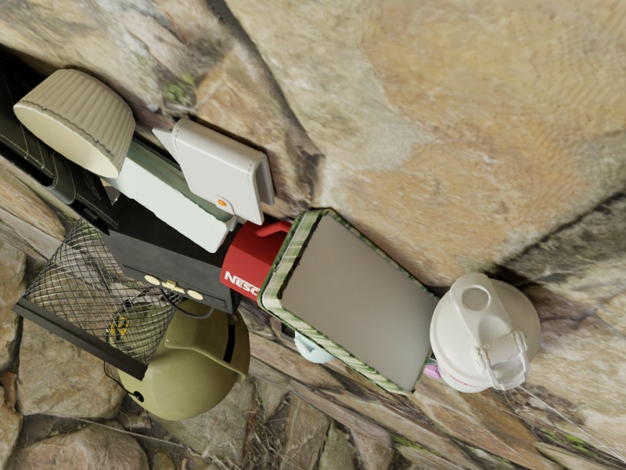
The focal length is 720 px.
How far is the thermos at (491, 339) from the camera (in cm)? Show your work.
Opposite edges: (475, 272), (475, 393)
Physical size across the view: about 11.8 cm
Apparent size = 393 - 272 = 121 px
Depth = focal length * physical size / apparent size = 720 * 11.8 / 121 = 70.2 cm
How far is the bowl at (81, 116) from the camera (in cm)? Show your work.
Opposite edges: (15, 103), (119, 173)
Physical size across the view: about 12.4 cm
Apparent size = sqrt((119 - 15)^2 + (173 - 103)^2) = 125 px
Depth = focal length * physical size / apparent size = 720 * 12.4 / 125 = 71.4 cm
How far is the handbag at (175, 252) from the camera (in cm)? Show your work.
Opposite edges: (108, 248), (240, 296)
Physical size across the view: about 19.0 cm
Apparent size = sqrt((240 - 108)^2 + (296 - 248)^2) = 140 px
Depth = focal length * physical size / apparent size = 720 * 19.0 / 140 = 97.7 cm
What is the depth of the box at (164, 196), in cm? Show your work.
Opposite edges: (125, 157), (231, 230)
Physical size across the view: about 14.4 cm
Apparent size = sqrt((231 - 125)^2 + (230 - 157)^2) = 129 px
Depth = focal length * physical size / apparent size = 720 * 14.4 / 129 = 80.4 cm
